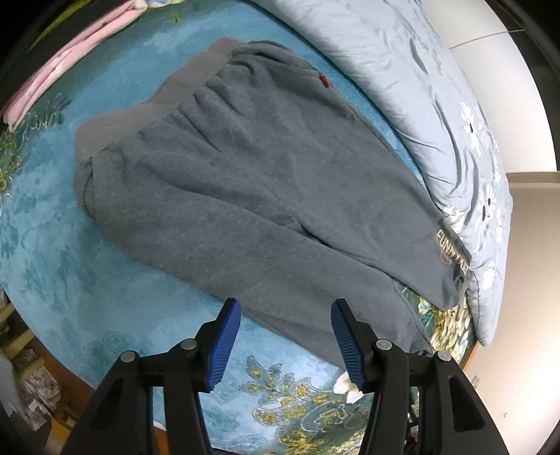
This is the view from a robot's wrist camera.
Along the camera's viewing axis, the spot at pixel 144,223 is 19 cm out.
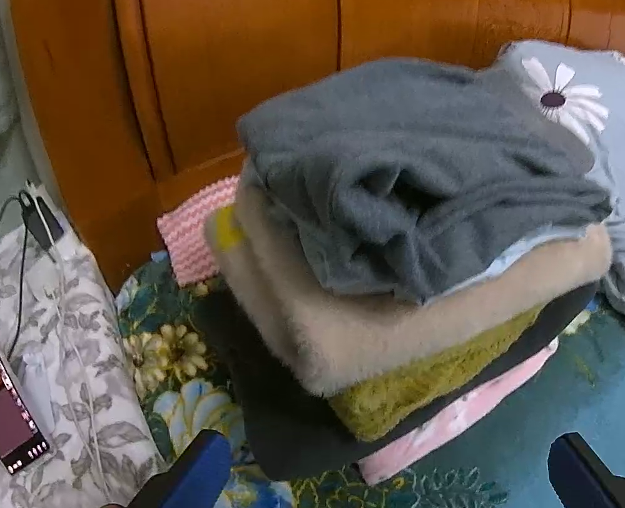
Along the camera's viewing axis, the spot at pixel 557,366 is 38 cm out.
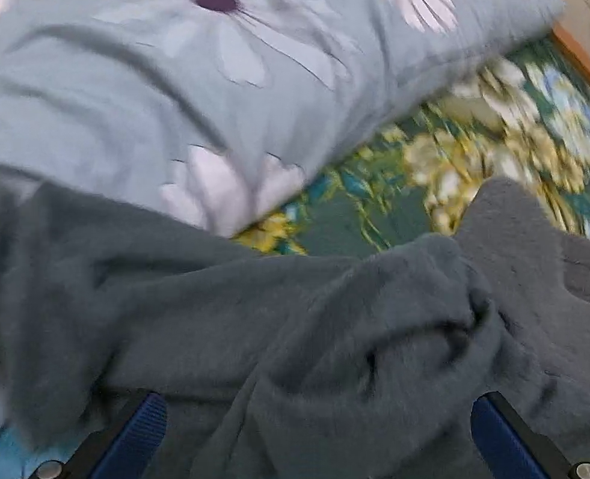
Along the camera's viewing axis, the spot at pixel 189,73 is 23 cm out.
